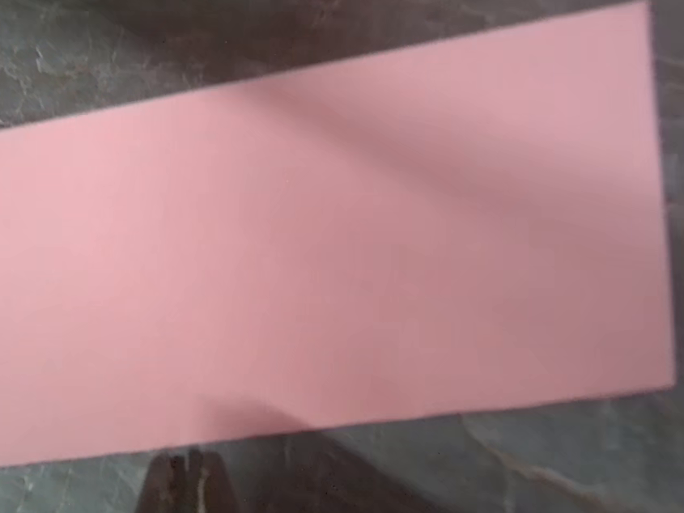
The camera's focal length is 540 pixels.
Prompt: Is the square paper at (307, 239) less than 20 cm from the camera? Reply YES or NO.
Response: YES

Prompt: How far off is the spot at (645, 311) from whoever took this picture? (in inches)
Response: That's 5.4 in.

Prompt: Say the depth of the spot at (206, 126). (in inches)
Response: Depth: 4.2 in.

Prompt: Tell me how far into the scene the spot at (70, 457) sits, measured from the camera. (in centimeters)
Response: I'd estimate 12.0 cm.

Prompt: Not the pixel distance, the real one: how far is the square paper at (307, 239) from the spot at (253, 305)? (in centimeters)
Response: ~1.7 cm

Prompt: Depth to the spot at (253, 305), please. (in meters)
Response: The camera is 0.118 m from the spot at (253, 305).

